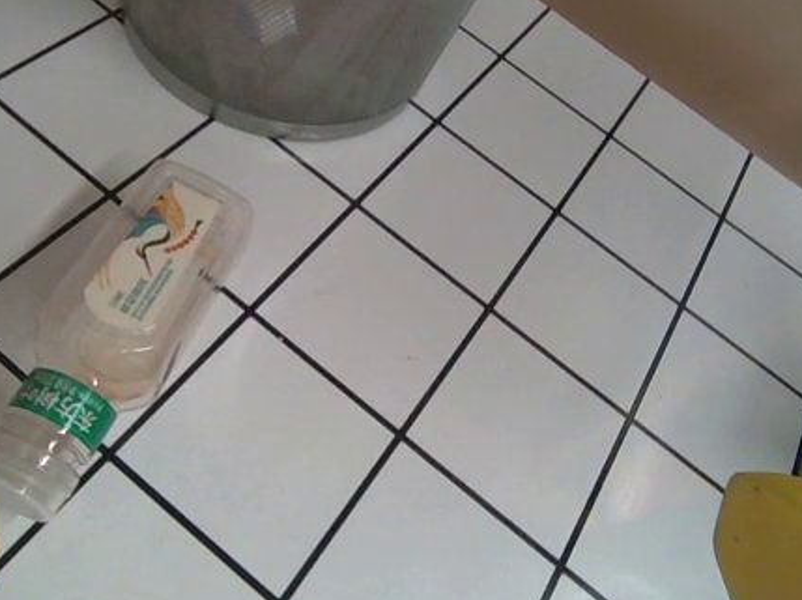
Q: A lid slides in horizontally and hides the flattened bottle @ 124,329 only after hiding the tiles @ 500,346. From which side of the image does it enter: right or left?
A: Right
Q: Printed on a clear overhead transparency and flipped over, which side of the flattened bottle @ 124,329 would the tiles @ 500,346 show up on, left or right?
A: Left
